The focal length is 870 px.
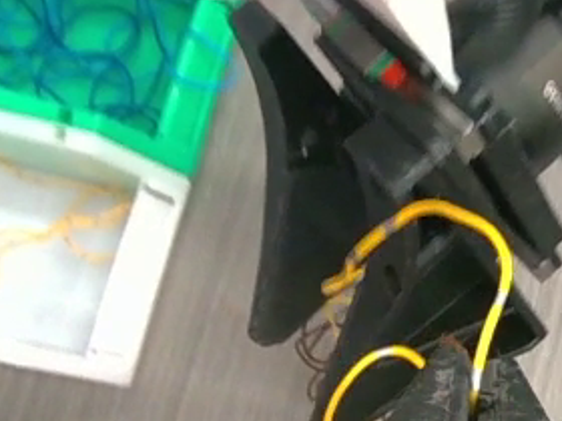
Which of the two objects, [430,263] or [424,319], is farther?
[424,319]

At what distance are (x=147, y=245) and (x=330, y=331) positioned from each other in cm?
11.3

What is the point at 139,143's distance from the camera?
494mm

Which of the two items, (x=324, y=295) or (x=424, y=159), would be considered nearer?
(x=424, y=159)

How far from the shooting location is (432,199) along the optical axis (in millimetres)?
213

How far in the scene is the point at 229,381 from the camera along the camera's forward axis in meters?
0.52

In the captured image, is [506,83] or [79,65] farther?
[79,65]

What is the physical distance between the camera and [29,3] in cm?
57.4

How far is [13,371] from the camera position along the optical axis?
531mm

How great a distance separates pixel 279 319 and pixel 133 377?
239mm

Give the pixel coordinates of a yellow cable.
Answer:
(502,285)

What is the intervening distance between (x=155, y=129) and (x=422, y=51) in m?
0.35

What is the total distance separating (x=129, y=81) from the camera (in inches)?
22.00

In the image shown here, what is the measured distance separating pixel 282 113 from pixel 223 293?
284 millimetres

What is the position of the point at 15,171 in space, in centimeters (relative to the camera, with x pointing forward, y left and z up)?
(55.6, 15.0, 2.2)

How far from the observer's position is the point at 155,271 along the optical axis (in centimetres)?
50.4

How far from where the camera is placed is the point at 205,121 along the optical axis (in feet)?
1.72

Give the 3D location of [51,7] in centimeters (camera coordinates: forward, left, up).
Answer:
(57.4, 13.3, 12.2)
